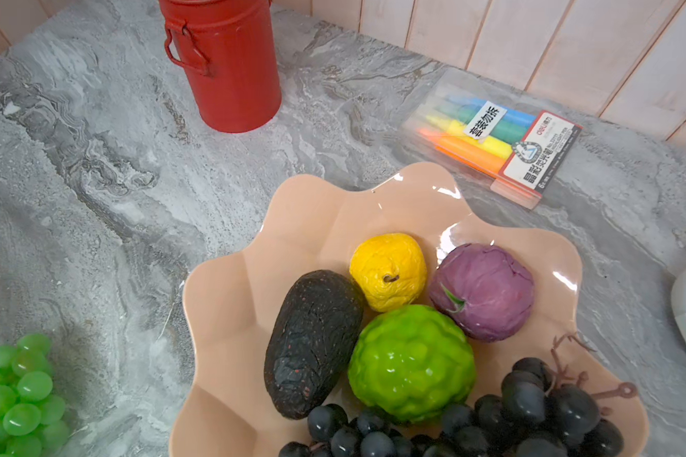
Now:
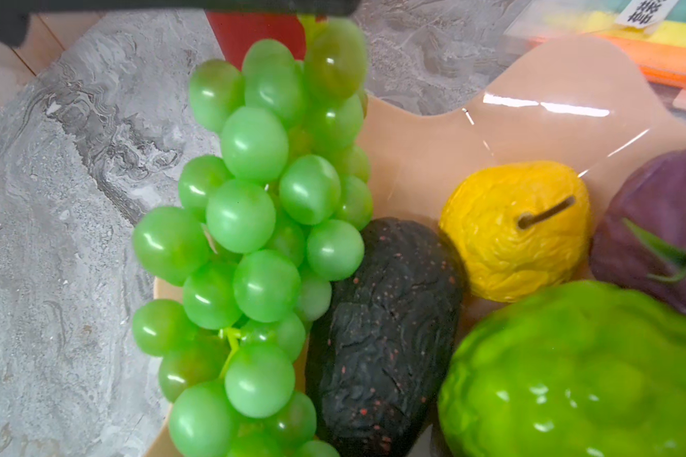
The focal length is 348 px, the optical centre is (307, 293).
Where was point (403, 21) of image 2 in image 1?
[336, 91]
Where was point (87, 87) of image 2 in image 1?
[48, 93]
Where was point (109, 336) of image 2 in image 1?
[110, 328]
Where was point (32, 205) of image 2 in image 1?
[7, 209]
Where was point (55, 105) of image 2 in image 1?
[13, 106]
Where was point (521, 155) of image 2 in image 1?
[404, 221]
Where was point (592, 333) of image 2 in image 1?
[420, 326]
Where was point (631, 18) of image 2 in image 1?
[471, 131]
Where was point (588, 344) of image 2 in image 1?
[418, 332]
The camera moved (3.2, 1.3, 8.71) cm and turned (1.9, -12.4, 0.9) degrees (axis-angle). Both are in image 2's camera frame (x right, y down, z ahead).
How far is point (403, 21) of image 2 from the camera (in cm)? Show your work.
In image 1: (336, 91)
Lens distortion: small, but non-square pixels can throw off triangulation
Depth by eye: about 28.2 cm
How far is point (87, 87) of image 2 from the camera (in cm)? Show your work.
In image 1: (48, 93)
Lens distortion: small, but non-square pixels can throw off triangulation
Depth by eye: about 38.6 cm
